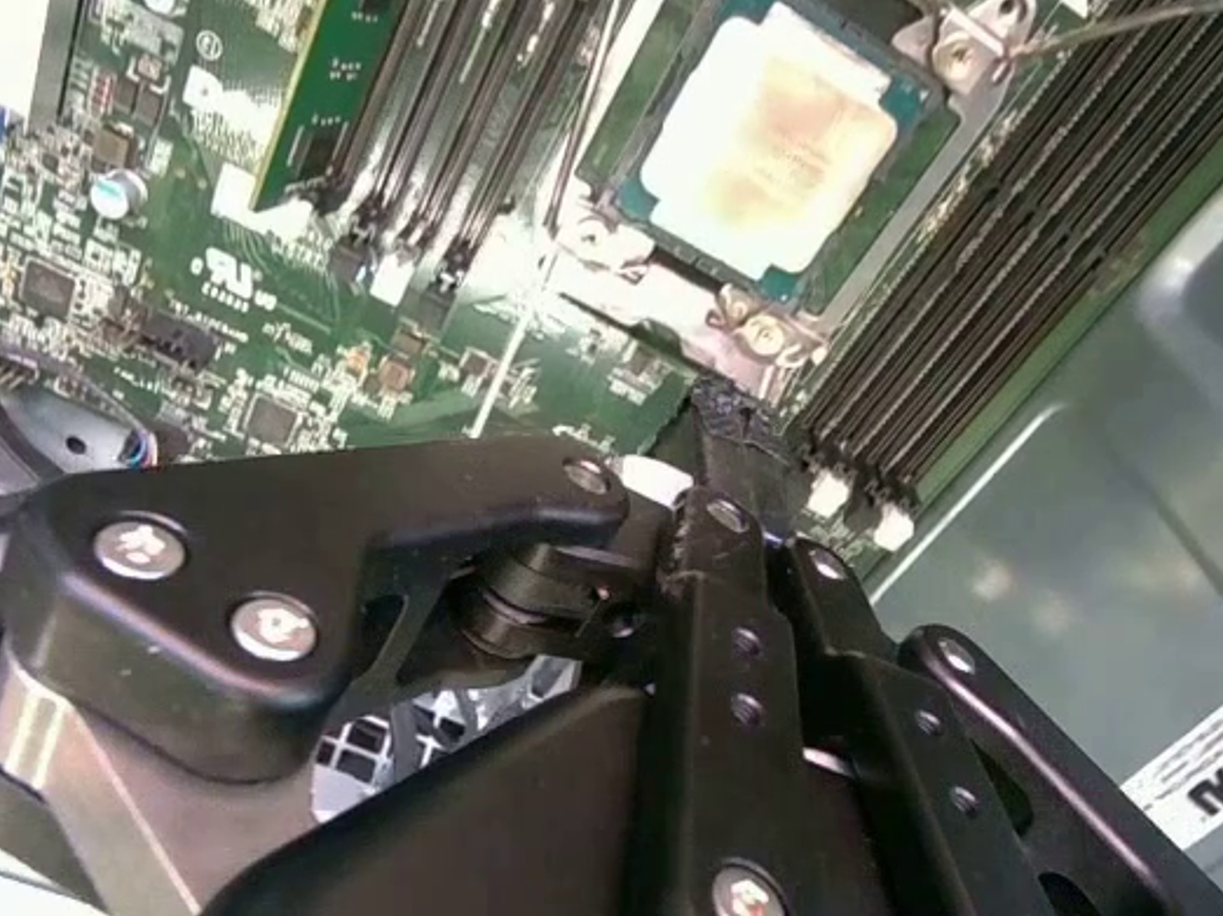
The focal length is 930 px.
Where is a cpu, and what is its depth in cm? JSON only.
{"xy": [764, 134], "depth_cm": 19.1}
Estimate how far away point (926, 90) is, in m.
0.19
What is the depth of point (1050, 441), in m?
0.22
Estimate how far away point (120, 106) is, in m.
0.20
